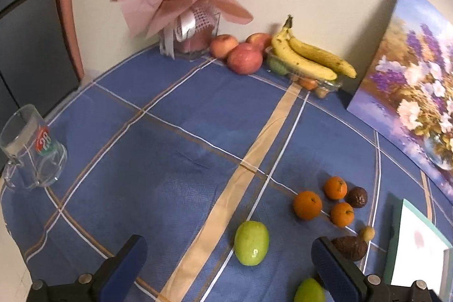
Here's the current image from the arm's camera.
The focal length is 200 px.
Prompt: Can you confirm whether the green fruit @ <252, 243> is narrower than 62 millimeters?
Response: Yep.

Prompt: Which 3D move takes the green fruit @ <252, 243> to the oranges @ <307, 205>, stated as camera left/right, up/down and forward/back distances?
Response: 76 millimeters to the right, 35 millimeters up and 35 millimeters forward.

